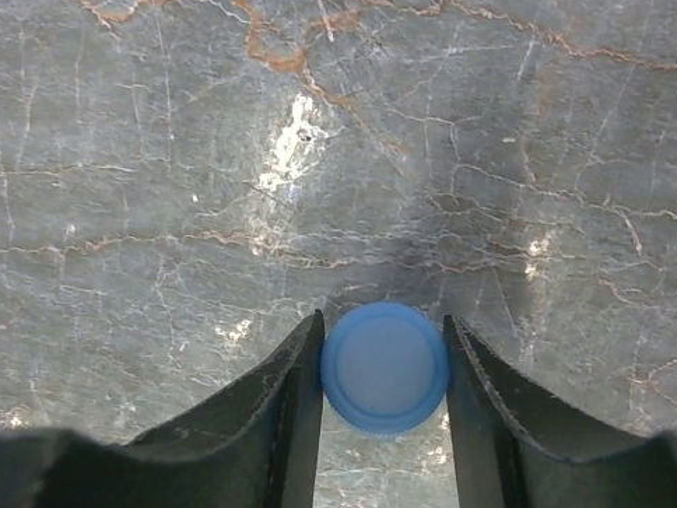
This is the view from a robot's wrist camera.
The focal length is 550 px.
**How far apart are the jaw tips and the blue cap? Tell me briefly.**
The blue cap is located 1.9 centimeters from the end effector's fingertips.

